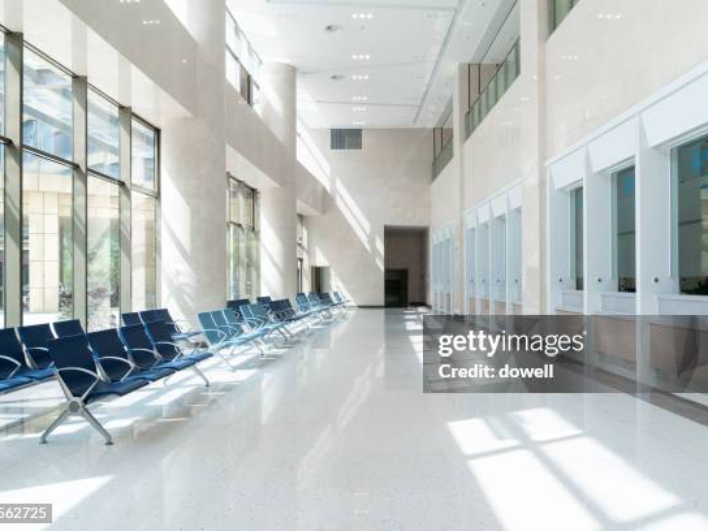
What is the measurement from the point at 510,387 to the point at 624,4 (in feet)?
14.9

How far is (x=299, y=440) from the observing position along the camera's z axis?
4.76 metres

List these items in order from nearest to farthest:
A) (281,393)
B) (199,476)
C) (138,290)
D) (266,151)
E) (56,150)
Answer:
(199,476)
(281,393)
(56,150)
(138,290)
(266,151)

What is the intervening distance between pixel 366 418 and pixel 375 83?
615 inches

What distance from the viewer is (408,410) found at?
19.1 feet

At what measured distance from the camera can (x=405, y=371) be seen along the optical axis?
833 cm

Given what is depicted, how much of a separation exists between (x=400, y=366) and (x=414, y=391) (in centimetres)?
198

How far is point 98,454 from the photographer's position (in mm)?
4391

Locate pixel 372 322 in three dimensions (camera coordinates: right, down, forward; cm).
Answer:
(53, 159, 1774)

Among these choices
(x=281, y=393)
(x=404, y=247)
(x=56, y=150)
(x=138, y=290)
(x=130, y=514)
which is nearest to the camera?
(x=130, y=514)

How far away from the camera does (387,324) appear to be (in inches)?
661

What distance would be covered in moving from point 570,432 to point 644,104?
373 cm

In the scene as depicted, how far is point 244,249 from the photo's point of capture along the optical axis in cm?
1780

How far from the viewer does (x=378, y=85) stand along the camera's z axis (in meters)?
19.6

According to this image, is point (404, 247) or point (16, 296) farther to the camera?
point (404, 247)

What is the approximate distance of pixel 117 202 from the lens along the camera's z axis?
10.0 meters

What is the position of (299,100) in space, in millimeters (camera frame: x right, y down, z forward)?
(-1852, -5643, 21618)

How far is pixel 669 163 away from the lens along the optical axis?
6.91 m

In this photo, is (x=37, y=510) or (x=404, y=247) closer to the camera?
(x=37, y=510)

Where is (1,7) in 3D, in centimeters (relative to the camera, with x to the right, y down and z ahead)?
(-353, -259, 630)

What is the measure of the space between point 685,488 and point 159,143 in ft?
33.1

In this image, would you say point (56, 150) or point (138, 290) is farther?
point (138, 290)

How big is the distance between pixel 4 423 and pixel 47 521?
260 cm
